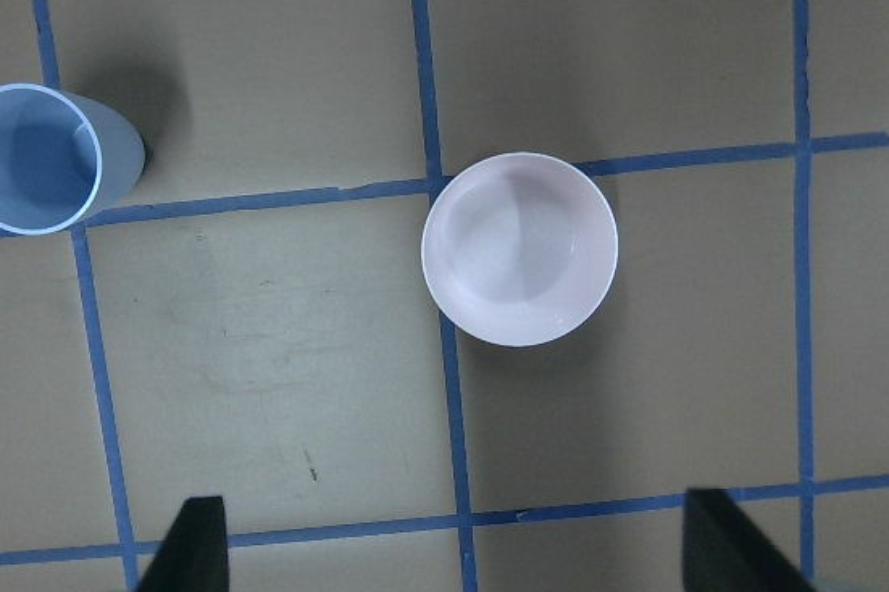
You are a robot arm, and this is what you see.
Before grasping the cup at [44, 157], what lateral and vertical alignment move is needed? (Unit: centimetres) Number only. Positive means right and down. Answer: [-23.3, -7.4]
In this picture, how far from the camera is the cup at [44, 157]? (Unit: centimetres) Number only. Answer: 46.9
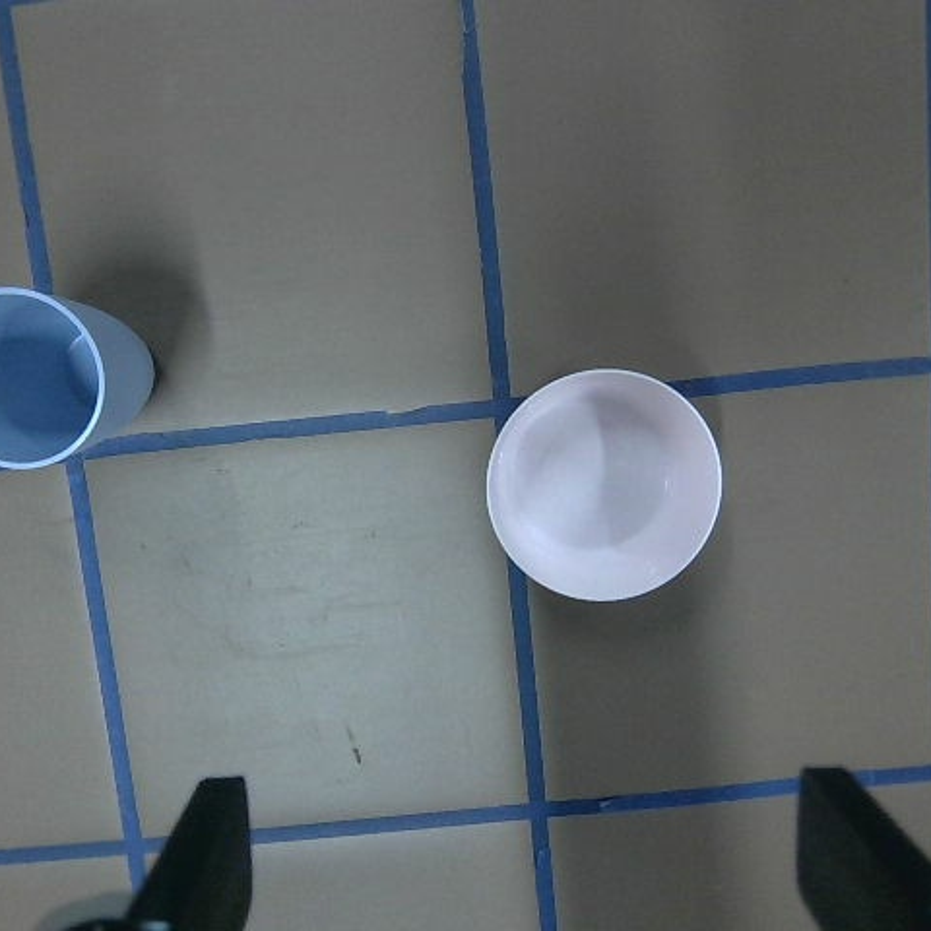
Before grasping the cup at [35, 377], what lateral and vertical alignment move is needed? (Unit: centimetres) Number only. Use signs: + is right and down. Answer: [-23.1, -7.0]
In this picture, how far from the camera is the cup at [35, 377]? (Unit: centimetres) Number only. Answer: 47.2
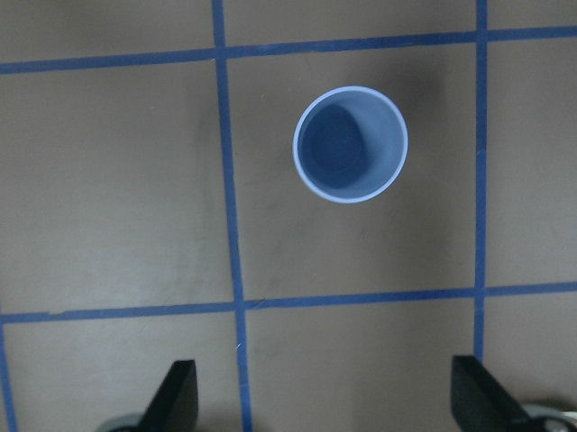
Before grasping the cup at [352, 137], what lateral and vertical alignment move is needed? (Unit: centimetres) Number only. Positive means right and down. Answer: [+4.5, -10.5]
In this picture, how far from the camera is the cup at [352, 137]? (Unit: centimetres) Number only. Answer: 39.0
